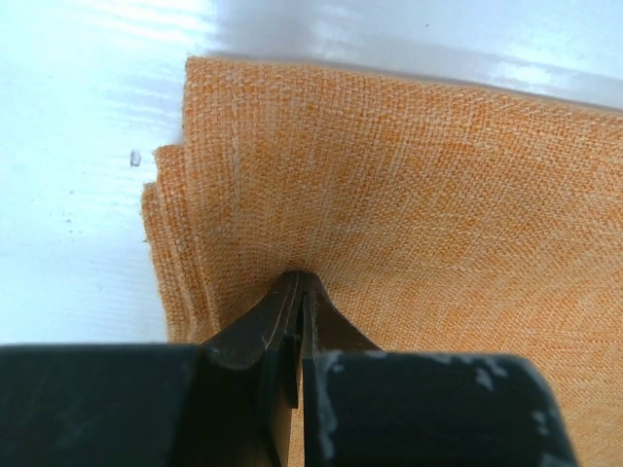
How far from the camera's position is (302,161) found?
0.398ft

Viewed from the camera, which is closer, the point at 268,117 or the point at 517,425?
the point at 517,425

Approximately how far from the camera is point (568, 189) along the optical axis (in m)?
0.13

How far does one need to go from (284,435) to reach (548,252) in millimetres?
121

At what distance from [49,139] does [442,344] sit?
0.563 feet

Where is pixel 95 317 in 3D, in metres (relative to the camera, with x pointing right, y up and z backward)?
(-0.090, -0.033, -0.154)

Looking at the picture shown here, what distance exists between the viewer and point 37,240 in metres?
0.14

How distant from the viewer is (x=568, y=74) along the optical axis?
124 mm

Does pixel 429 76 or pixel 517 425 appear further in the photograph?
pixel 429 76

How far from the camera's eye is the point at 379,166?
0.12 m

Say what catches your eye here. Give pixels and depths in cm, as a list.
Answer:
- cloth (438,195): 13.1 cm

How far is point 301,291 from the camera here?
4.79 inches

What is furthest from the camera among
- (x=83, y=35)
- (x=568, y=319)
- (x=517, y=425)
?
(x=568, y=319)

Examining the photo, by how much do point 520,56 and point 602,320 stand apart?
12.7 centimetres

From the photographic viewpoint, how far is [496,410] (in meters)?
0.03

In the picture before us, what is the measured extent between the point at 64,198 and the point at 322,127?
0.09 metres

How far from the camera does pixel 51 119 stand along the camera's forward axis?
0.379ft

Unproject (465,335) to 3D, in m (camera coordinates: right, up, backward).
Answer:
(0.068, -0.044, -0.172)
